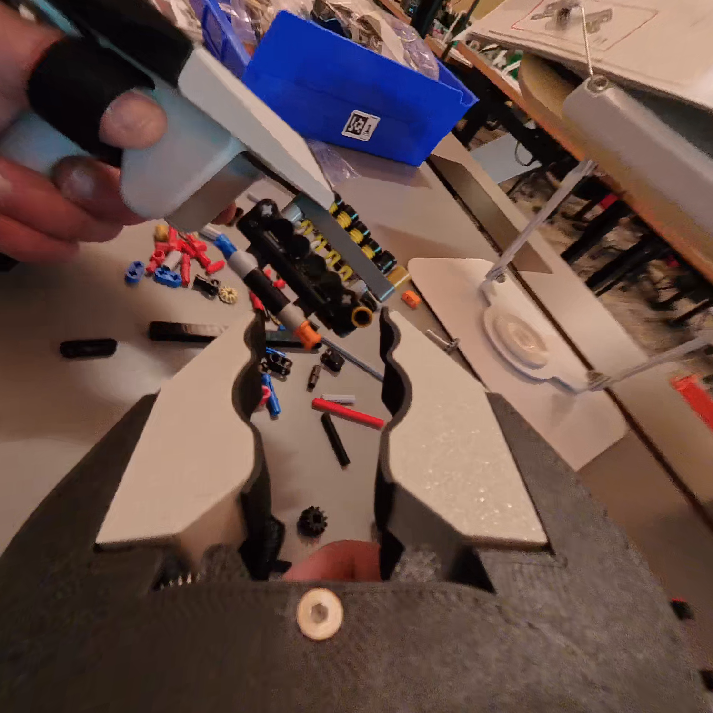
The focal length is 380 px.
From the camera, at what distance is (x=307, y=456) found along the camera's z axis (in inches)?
8.08

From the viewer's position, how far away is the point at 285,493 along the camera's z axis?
18.8cm

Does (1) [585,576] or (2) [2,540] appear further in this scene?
(2) [2,540]

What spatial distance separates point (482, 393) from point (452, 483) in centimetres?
2.9

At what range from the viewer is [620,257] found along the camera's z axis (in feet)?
5.92

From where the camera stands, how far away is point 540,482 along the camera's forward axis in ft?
0.25

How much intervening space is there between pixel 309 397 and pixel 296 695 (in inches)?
7.35

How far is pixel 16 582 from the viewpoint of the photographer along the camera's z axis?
5.2 cm

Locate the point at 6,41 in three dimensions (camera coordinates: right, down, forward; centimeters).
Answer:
(-10.9, -9.8, 10.8)

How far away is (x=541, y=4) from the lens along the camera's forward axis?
29.7 cm

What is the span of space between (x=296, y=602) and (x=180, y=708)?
0.02 meters

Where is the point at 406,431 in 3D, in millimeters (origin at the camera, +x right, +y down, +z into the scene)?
(10, 16, 84)

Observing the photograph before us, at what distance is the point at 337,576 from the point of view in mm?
108

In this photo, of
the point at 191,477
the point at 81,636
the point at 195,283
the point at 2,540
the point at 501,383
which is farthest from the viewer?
the point at 501,383

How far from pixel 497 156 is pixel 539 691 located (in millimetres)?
2969

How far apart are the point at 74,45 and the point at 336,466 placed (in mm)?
202

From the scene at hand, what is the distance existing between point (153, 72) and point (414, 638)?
16.2 cm

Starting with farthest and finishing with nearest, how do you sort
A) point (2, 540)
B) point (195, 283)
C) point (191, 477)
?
point (195, 283)
point (2, 540)
point (191, 477)

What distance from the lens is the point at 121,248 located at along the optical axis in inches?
8.64

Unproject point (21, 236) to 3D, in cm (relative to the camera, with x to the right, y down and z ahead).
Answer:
(-13.7, -4.8, 14.3)

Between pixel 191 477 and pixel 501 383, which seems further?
pixel 501 383

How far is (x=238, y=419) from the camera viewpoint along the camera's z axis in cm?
8.2
